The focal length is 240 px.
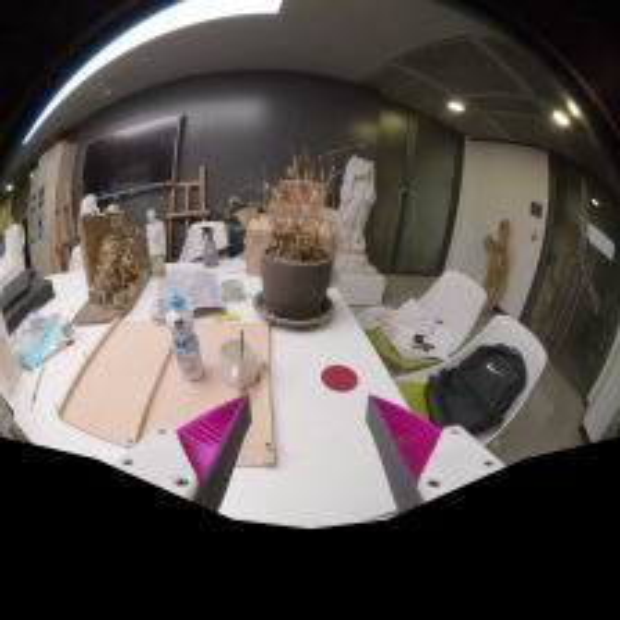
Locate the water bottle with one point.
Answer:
(184, 341)

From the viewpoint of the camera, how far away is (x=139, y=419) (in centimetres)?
35.5

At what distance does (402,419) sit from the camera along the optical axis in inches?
4.55

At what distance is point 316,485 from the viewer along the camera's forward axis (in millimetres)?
328

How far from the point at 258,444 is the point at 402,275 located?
3737mm

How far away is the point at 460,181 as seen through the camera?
3.058m

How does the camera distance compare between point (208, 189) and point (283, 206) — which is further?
point (208, 189)

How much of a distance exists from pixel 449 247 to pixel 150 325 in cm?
436.5

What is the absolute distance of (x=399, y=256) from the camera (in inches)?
137.72

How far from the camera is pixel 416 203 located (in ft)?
10.225

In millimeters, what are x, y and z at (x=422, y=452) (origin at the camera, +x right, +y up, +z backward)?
(48, -63, -83)

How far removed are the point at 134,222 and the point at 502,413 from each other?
11.633ft

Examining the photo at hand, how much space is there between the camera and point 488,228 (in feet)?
9.195

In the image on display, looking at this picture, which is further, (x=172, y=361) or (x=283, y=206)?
(x=283, y=206)

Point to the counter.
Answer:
(333, 430)

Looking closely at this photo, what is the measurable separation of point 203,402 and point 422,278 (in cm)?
392.9

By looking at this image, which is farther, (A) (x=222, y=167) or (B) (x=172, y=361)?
(A) (x=222, y=167)

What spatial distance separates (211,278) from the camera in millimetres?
992

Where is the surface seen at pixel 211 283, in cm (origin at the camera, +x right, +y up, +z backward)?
(-41.3, 10.3, -94.0)
